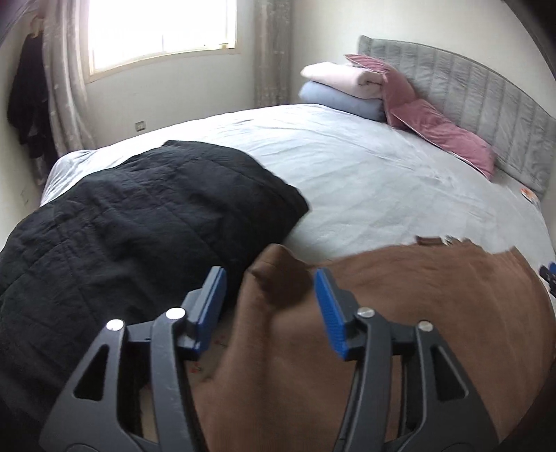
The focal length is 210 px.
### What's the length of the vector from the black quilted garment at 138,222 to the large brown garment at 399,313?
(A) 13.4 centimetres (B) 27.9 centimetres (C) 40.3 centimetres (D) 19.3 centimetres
(B) 27.9 centimetres

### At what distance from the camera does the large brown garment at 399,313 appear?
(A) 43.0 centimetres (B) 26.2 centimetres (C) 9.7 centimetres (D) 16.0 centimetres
(D) 16.0 centimetres

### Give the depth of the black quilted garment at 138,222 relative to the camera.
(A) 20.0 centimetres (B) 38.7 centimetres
(A) 20.0 centimetres

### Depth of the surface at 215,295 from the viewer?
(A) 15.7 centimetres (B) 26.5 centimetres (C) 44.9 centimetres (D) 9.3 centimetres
(D) 9.3 centimetres

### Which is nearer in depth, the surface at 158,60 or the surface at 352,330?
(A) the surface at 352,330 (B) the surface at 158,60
(A) the surface at 352,330

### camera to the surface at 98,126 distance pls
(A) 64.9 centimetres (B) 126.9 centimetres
(B) 126.9 centimetres

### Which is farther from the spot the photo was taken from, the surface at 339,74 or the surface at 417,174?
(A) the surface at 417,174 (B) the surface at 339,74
(B) the surface at 339,74

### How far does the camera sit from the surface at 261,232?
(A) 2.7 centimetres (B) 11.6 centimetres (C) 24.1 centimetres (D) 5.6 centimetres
(C) 24.1 centimetres

